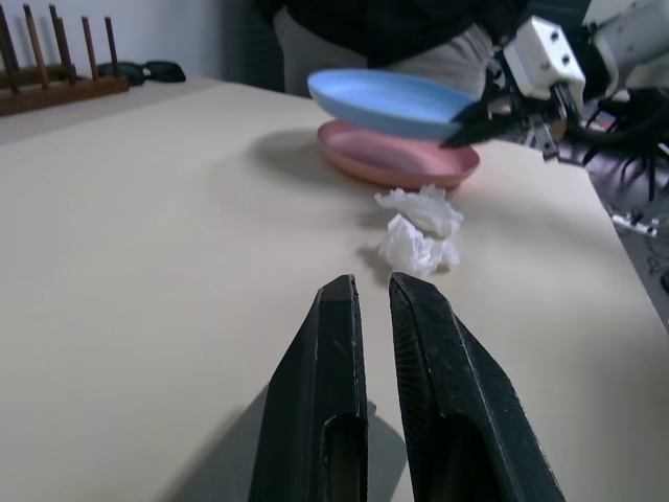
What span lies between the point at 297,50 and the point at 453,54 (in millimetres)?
313

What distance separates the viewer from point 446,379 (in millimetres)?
62

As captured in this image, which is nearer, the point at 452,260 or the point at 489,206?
the point at 452,260

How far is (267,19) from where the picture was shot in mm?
864

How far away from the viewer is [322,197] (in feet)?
1.283

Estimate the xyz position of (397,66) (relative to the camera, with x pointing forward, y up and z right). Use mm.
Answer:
(814, 368, 118)

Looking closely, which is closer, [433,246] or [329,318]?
[329,318]

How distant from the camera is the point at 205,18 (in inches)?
37.26

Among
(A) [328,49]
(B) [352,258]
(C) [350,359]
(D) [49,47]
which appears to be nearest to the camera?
(C) [350,359]

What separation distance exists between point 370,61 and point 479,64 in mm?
214

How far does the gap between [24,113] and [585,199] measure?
69.5 cm

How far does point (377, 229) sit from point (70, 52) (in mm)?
638

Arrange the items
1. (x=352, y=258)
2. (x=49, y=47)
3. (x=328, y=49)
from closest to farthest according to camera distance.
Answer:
(x=352, y=258), (x=49, y=47), (x=328, y=49)

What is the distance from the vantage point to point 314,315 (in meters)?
0.078

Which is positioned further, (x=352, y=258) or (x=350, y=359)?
(x=352, y=258)

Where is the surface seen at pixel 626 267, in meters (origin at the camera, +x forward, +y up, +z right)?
(0.359, -0.013, 0.253)

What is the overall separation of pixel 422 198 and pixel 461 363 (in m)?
0.311

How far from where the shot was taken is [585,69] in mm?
344

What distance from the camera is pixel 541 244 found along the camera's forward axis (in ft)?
1.203

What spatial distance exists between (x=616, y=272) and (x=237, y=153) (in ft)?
1.272

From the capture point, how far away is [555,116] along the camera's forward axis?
31.8 cm

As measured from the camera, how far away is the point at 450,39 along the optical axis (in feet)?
2.575

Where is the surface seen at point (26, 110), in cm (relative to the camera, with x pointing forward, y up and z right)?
(50.9, 17.8, -39.1)
